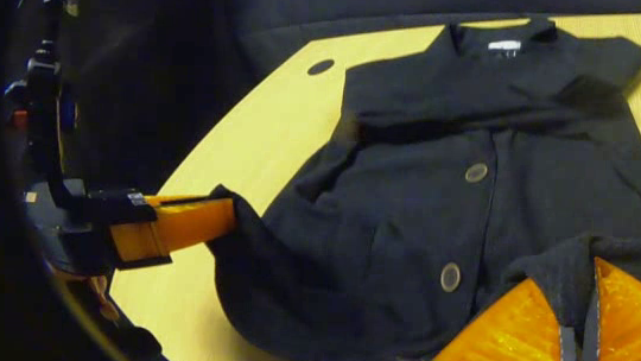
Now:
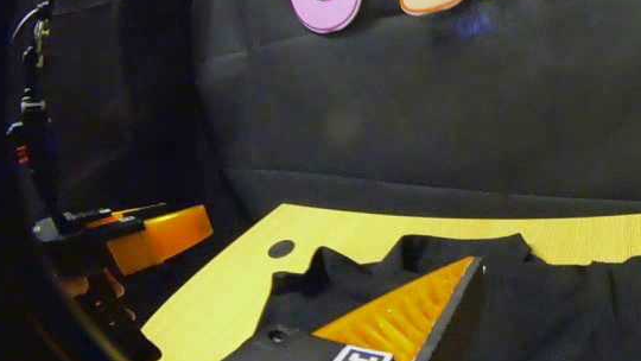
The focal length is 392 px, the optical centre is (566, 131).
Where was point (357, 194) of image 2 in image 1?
[378, 30]
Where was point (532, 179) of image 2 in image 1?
[541, 0]
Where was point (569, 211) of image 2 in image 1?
hidden
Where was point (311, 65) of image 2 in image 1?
out of view
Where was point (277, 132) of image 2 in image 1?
out of view
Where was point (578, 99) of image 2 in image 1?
out of view
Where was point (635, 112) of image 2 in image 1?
out of view
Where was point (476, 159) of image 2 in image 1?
out of view
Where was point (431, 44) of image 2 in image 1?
out of view
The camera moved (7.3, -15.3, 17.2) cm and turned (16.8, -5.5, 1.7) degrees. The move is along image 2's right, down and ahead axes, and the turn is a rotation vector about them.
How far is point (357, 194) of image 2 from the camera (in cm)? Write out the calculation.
Same point in image 1: (378, 30)
Lens distortion: too large to triangulate
Depth by eye: about 72.6 cm
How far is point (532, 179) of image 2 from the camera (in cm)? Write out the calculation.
Same point in image 1: (541, 0)
Lens distortion: too large to triangulate
Depth by eye: about 61.4 cm
